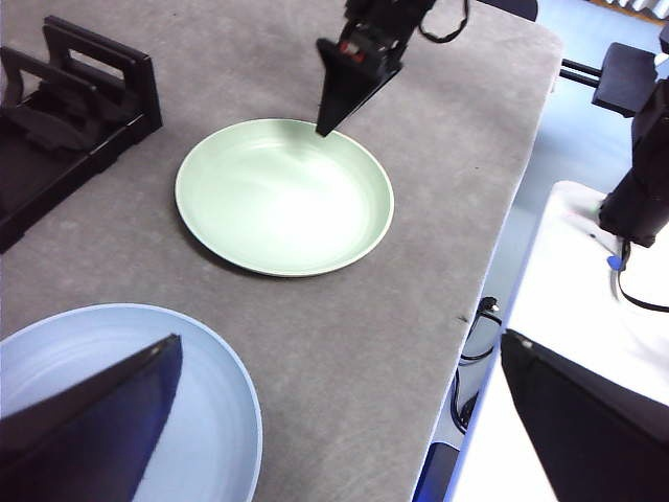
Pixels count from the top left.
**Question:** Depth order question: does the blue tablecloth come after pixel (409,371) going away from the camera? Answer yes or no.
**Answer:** I can't spot any blue tablecloth.

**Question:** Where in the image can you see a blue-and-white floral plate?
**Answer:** I don't see any blue-and-white floral plate in this image.

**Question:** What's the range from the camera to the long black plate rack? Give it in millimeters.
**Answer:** 463 millimetres, roughly.

